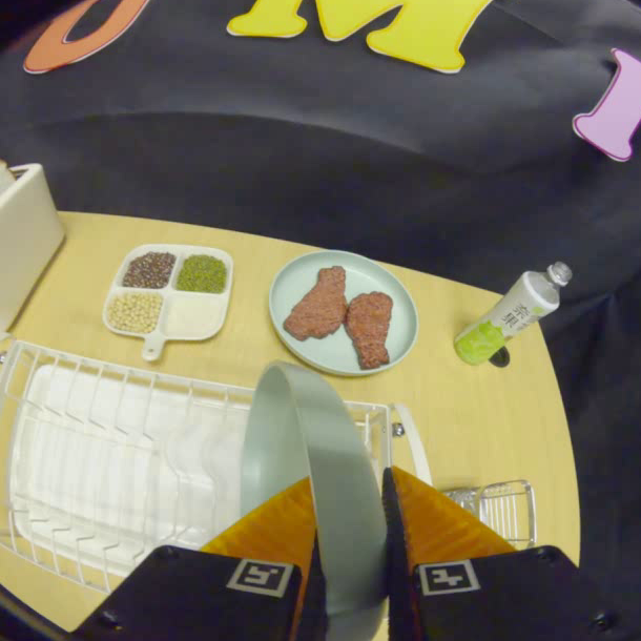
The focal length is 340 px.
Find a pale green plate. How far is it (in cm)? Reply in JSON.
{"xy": [327, 354], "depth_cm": 43.3}
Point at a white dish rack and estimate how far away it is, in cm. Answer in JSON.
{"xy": [107, 470], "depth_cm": 25.0}
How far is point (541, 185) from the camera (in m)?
0.52
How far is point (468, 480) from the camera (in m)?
0.39
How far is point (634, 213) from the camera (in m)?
0.53
